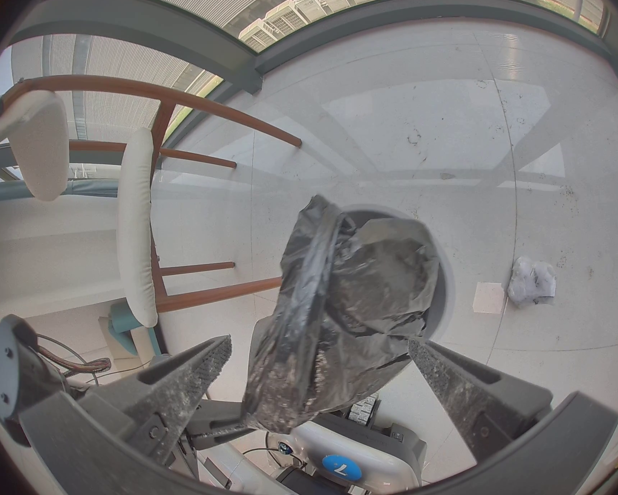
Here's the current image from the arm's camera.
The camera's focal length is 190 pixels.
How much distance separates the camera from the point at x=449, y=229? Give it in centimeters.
Approximately 34.6 centimeters.

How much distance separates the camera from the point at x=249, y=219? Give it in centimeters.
Approximately 70.4 centimeters.

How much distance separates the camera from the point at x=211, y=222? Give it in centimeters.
Approximately 88.2 centimeters.

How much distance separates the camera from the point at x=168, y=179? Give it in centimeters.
Approximately 131.8 centimeters.

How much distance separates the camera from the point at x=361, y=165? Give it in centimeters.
Approximately 44.8 centimeters.

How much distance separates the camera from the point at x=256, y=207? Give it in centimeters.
Approximately 67.8 centimeters.

